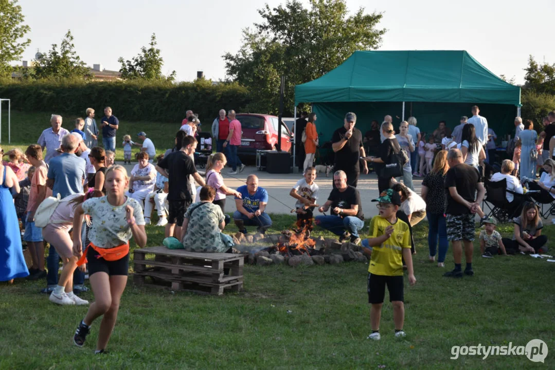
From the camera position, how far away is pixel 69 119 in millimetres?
37094

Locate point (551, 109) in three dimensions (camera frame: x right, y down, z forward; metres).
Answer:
(11.39, -3.16, 28.34)

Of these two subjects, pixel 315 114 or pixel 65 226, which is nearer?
pixel 65 226

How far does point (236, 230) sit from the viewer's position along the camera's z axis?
456 inches

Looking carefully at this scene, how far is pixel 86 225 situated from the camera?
279 inches

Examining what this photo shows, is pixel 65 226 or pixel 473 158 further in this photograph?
pixel 473 158

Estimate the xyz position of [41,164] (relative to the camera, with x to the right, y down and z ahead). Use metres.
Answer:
(-2.77, -0.24, 7.98)

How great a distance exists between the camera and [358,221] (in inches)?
420

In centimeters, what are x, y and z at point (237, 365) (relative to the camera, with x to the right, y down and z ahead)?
(-30, 136, 515)

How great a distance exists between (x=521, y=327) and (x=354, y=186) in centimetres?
547

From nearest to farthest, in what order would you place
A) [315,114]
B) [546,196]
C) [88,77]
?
[546,196] < [315,114] < [88,77]

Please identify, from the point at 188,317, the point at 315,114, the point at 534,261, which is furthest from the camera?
the point at 315,114

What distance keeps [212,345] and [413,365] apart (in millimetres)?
1660

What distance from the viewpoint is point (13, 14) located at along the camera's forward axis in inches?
1876

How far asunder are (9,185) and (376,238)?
425 cm

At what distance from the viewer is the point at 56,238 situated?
7.03 metres

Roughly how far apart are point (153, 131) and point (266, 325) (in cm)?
3021

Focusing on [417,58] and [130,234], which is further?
[417,58]

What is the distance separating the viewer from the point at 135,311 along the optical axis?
22.5ft

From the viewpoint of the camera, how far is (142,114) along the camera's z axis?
38.5 meters

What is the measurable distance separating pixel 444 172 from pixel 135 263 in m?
4.33

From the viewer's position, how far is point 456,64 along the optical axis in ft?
67.5

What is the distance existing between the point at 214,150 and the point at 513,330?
26.0 m
